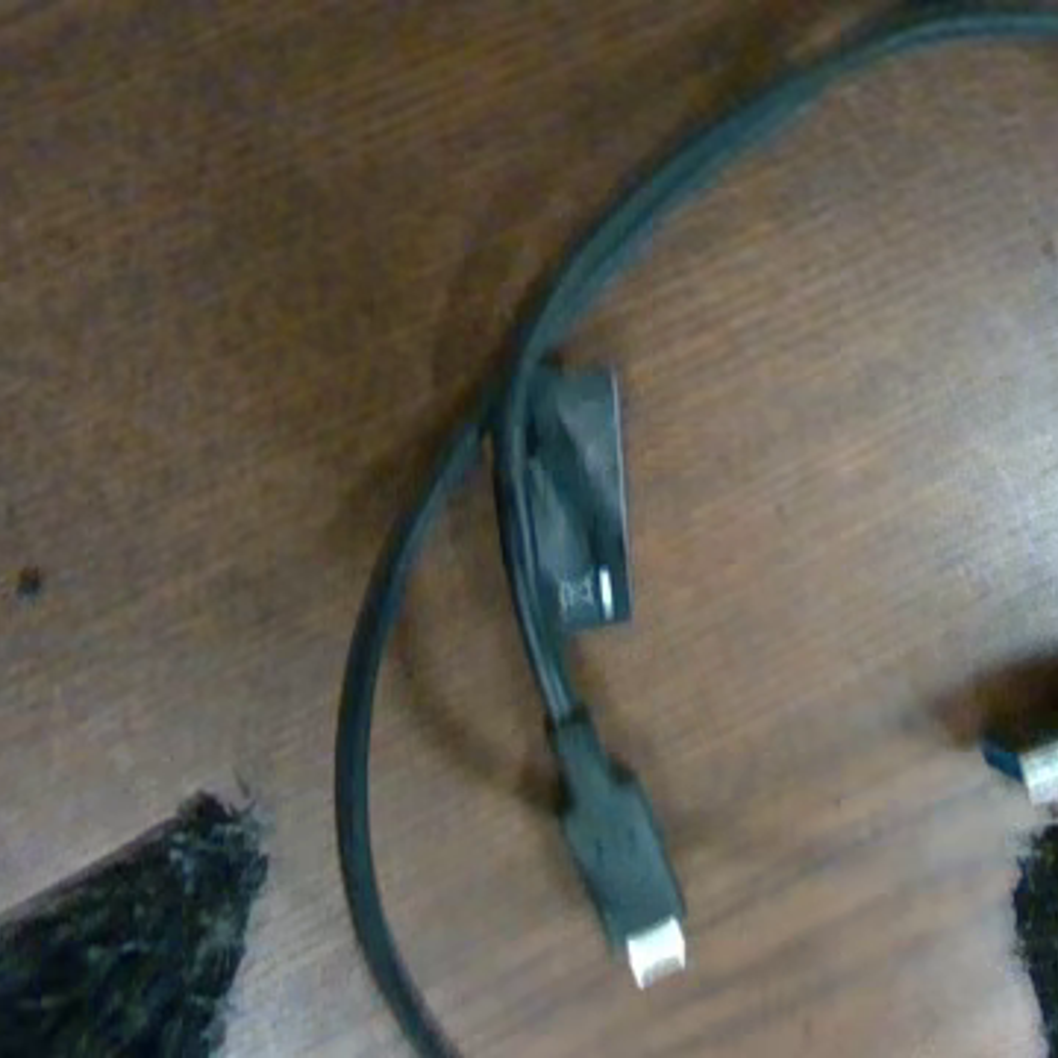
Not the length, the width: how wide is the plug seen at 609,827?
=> I'd say 1.2 centimeters.
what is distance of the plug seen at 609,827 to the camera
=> Roughly 13.2 centimeters from the viewpoint.
